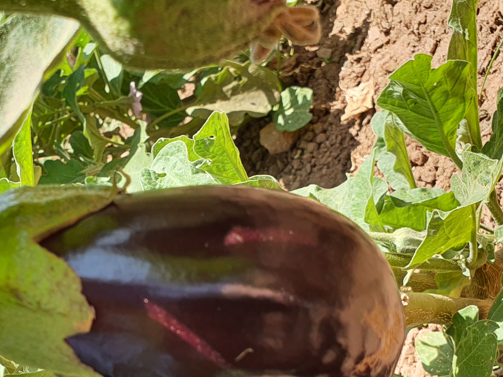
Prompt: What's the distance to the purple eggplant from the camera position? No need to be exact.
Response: approximately 36 cm

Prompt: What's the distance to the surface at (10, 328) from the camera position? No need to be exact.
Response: approximately 36 cm

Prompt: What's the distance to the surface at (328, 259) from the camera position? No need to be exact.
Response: approximately 37 cm

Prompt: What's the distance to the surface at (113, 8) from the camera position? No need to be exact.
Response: approximately 32 cm

